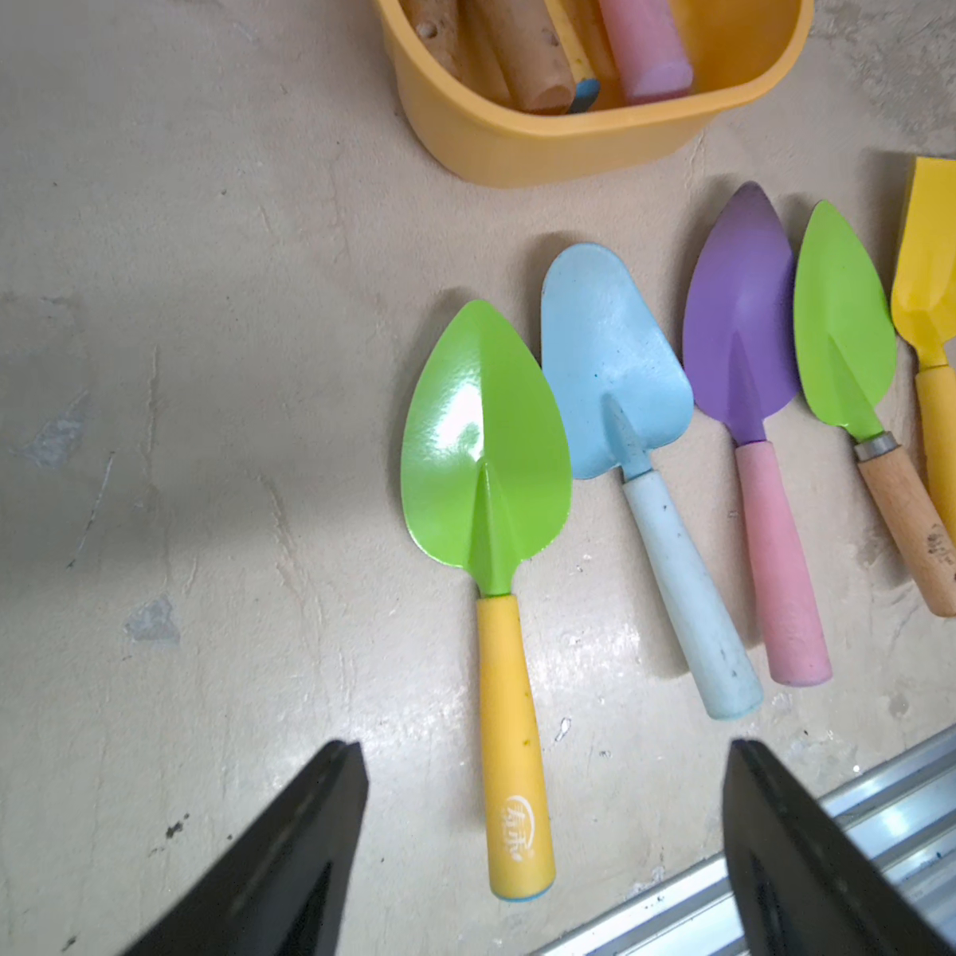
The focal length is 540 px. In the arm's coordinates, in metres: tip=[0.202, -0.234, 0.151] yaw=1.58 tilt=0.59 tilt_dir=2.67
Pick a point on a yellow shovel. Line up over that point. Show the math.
Yellow shovel: pixel (952, 230)
Spot straight below the gripper: (453, 608)
Offset right in the image ≈ 0.249 m
Offset up in the image ≈ 0.171 m
Image right, in the arm's axes = (cos(yaw), sin(yaw)) = (cos(1.58), sin(1.58)) = (-0.009, 1.000)
Image up, in the arm's axes = (-sin(yaw), cos(yaw)) = (-1.000, -0.009)
Move = offset right × image right + offset up × image up = 0.249 × (-0.009, 1.000) + 0.171 × (-1.000, -0.009) = (-0.173, 0.247) m
Target = tip + move = (0.202, -0.234) + (-0.173, 0.247) = (0.029, 0.013) m
Distance to move = √((-0.173)² + 0.247²) = 0.302 m
Lined up to begin with (within 0.02 m)? 0.302 ≥ 0.02, so no
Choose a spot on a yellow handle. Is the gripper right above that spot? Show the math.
Yellow handle: pixel (522, 867)
Spot straight below the gripper: (453, 608)
Offset right in the image ≈ 0.022 m
Offset up in the image ≈ -0.085 m
Image right, in the arm's axes = (cos(yaw), sin(yaw)) = (cos(1.58), sin(1.58)) = (-0.009, 1.000)
Image up, in the arm's axes = (-sin(yaw), cos(yaw)) = (-1.000, -0.009)
Move = offset right × image right + offset up × image up = 0.022 × (-0.009, 1.000) + (-0.085) × (-1.000, -0.009) = (0.085, 0.023) m
Target = tip + move = (0.202, -0.234) + (0.085, 0.023) = (0.287, -0.211) m
Distance to move = √(0.085² + 0.023²) = 0.088 m
Lined up (within 0.02 m)? 0.088 ≥ 0.02, so no
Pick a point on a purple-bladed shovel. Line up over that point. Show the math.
Purple-bladed shovel: pixel (740, 346)
Spot straight below the gripper: (453, 608)
Offset right in the image ≈ 0.133 m
Offset up in the image ≈ 0.110 m
Image right, in the arm's axes = (cos(yaw), sin(yaw)) = (cos(1.58), sin(1.58)) = (-0.009, 1.000)
Image up, in the arm's axes = (-sin(yaw), cos(yaw)) = (-1.000, -0.009)
Move = offset right × image right + offset up × image up = 0.133 × (-0.009, 1.000) + 0.110 × (-1.000, -0.009) = (-0.111, 0.132) m
Target = tip + move = (0.202, -0.234) + (-0.111, 0.132) = (0.091, -0.102) m
Distance to move = √((-0.111)² + 0.132²) = 0.172 m
Lined up to begin with (within 0.02 m)? 0.172 ≥ 0.02, so no
